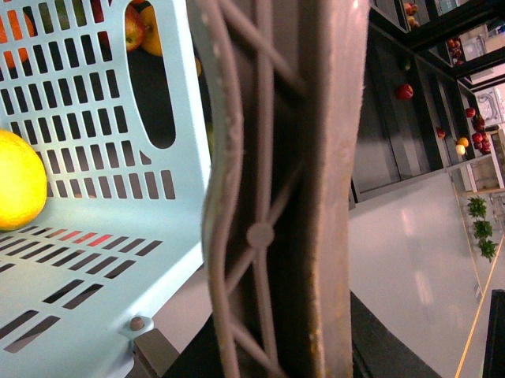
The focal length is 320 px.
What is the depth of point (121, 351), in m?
0.145
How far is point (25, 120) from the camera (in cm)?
27.3
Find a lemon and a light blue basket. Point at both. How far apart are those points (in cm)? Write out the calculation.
Lemon: at (16, 182), depth ≈ 24.8 cm
Light blue basket: at (95, 260), depth ≈ 22.1 cm
Gap across the image ≈ 9.5 cm
Depth gap = 24.8 - 22.1 = 2.7 cm
Total distance = √(gap across the image² + depth gap²) = √(9.5² + 2.7²) = 9.9 cm
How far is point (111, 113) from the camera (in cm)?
24.8
